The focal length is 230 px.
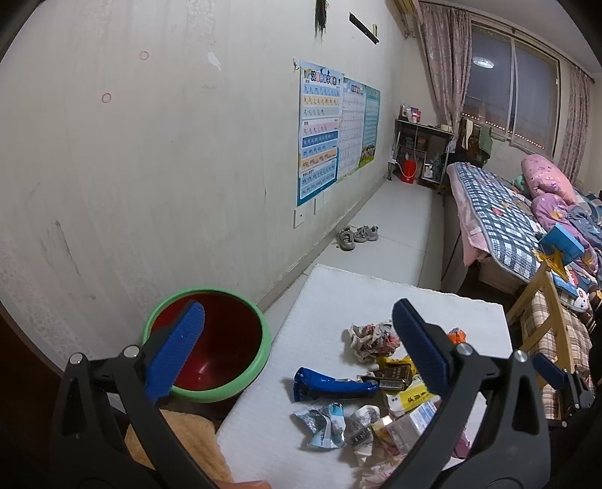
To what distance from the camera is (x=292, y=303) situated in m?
1.03

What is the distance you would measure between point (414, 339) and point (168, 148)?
51.6 centimetres

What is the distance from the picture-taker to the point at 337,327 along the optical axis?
42.1 centimetres

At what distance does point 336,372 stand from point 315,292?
0.631 feet

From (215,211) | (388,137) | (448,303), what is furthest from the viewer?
(388,137)

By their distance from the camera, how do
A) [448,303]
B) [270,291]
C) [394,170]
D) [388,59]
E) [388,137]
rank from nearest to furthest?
[448,303] → [270,291] → [388,59] → [388,137] → [394,170]

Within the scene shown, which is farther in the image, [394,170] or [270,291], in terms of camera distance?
[394,170]

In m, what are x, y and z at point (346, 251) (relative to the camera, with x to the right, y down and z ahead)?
(0.279, 0.086, 1.362)

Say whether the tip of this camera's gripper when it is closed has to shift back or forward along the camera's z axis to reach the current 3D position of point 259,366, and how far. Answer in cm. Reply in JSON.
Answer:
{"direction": "forward", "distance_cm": 18.6}

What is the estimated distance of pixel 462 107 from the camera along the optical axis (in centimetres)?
188.2

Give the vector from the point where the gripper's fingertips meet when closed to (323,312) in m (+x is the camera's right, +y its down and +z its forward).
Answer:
(0.049, 0.119, 0.321)

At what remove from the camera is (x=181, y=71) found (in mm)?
345

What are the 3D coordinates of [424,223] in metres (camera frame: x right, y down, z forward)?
(1.008, -0.104, 1.670)

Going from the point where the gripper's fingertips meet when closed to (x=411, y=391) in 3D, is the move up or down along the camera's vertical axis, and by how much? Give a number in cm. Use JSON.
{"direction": "down", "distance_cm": 19.1}

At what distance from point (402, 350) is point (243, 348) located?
354mm

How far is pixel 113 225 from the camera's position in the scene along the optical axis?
0.35 metres

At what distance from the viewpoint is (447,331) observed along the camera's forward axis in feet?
1.28

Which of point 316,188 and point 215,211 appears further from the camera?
point 316,188

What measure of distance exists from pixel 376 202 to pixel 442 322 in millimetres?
1652

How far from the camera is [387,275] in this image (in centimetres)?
118.7

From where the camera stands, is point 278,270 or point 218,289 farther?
point 278,270

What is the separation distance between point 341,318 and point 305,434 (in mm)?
242

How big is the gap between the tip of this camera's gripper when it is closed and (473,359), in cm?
9.8

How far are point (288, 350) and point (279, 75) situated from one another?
742 millimetres

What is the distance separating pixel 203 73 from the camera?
391 millimetres

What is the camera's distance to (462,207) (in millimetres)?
1026

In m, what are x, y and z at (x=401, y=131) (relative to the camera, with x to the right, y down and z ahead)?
(1.203, -1.248, 2.343)
